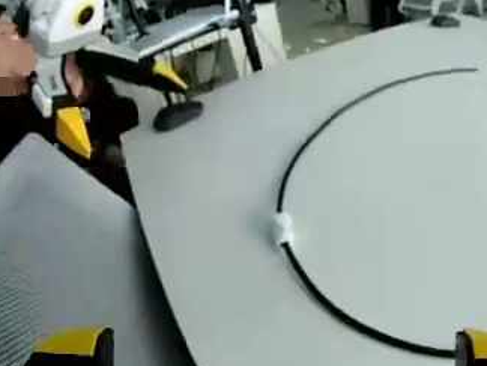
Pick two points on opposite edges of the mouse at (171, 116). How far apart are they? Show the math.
Actual span ~ 9.8 cm
Edge pixels: (153, 126), (200, 102)
Span in pixels = sqrt((200 - 153)**2 + (126 - 102)**2) = 53 px
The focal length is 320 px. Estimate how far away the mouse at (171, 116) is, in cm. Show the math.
Distance = focal length * actual span / span in pixels = 320 * 9.8 / 53 = 59.2 cm
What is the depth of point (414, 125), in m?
0.401
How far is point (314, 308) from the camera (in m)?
0.230
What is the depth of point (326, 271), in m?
0.254
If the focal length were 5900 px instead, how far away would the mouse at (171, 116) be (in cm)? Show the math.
Distance = focal length * actual span / span in pixels = 5900 * 9.8 / 53 = 1090.9 cm
